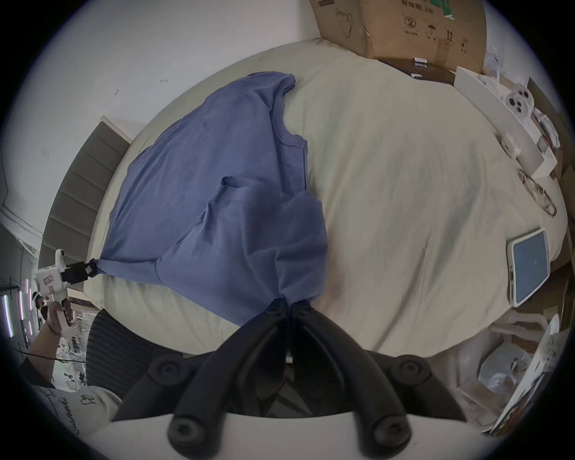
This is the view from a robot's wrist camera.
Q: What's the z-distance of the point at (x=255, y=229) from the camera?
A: about 15.4 centimeters
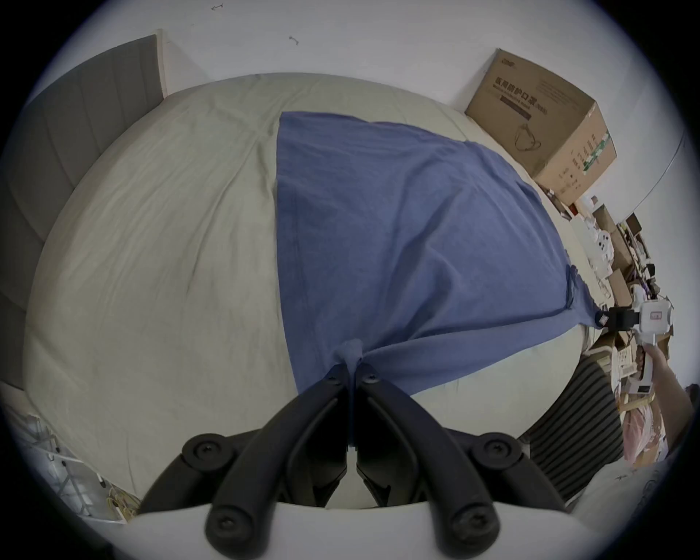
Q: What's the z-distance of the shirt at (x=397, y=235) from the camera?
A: about 22.4 centimeters
